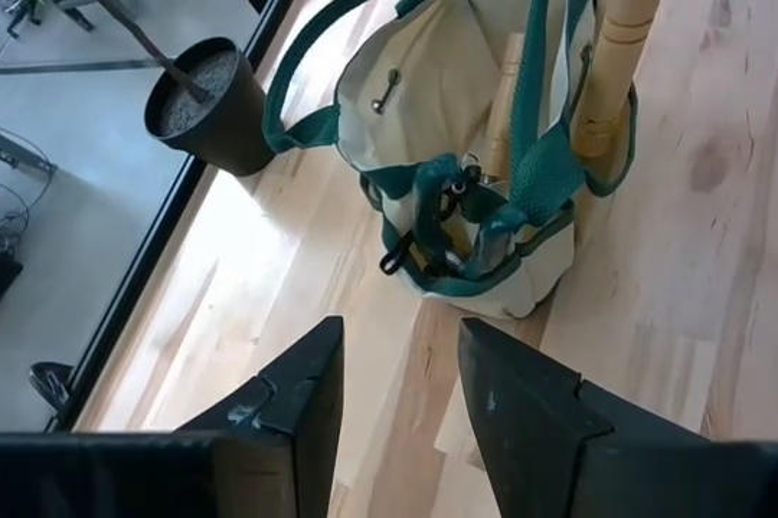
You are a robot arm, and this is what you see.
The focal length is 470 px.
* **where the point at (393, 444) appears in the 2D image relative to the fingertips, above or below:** below
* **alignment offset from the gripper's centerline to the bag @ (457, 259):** right 0.04m, down 0.02m
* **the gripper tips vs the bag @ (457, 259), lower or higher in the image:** lower
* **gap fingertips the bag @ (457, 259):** 0.13m
